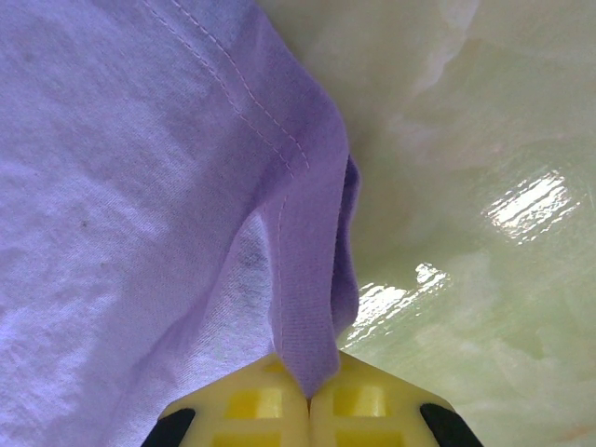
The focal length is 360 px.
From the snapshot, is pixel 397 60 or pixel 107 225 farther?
pixel 107 225

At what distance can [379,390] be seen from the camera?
70 mm

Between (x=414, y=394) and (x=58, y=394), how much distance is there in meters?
0.18

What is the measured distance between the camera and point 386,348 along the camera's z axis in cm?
11.9

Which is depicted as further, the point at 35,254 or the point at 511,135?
the point at 35,254

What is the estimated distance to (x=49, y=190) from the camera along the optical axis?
12.9 centimetres

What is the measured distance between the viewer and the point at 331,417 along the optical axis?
6.1 cm

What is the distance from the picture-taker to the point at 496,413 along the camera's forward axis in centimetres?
11.9

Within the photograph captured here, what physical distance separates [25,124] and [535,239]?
0.16 meters

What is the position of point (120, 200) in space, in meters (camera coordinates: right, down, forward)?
(-0.062, -0.008, 0.124)

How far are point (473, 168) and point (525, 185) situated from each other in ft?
0.04

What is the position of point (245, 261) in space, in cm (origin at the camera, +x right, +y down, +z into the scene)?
(-1.7, 1.2, 11.3)

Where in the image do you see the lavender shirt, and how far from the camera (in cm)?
(140, 186), 12.1 cm

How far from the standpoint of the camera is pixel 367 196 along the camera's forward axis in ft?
0.34

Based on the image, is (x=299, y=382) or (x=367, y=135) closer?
(x=299, y=382)

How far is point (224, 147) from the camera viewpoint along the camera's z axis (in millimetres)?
109

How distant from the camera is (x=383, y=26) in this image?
0.09m
